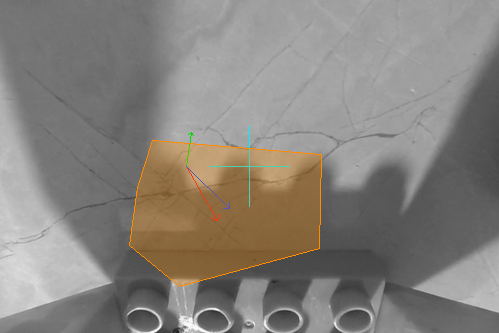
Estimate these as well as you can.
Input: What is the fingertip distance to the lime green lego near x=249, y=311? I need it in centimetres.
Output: Approximately 0.8 cm
